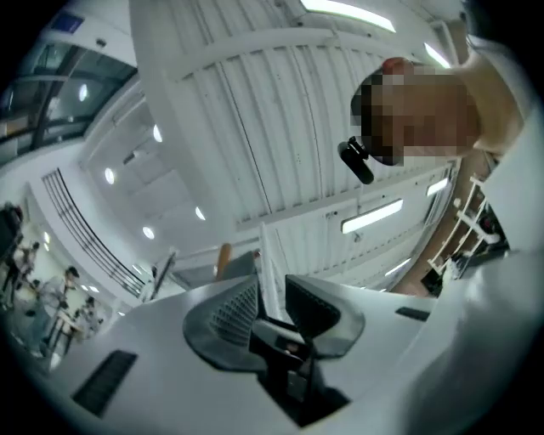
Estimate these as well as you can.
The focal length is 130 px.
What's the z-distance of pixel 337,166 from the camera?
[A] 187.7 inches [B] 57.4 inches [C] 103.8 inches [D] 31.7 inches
[B]
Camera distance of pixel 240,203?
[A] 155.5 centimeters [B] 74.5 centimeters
[A]
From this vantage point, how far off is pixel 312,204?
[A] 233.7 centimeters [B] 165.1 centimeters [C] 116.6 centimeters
[B]
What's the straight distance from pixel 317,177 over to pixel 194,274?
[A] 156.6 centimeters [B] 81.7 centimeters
[A]
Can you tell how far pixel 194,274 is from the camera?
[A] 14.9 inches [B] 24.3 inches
[B]
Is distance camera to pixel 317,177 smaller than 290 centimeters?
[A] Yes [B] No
[A]
